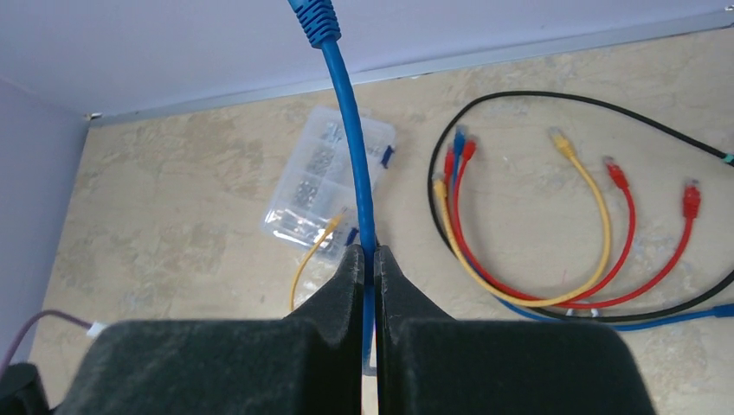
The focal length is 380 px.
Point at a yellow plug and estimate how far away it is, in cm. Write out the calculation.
Position in the image: (564, 147)
Opposite edges: (549, 128), (574, 158)
Apparent size = √((574 − 549)² + (158 − 128)²) = 39 px
Actual size ≈ 5.0 cm
Distance = focal length × actual size ÷ apparent size = 380 × 5.0 ÷ 39 = 48.7 cm
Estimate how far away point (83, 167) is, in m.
0.750
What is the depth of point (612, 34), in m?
0.474
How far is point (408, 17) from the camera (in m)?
0.482
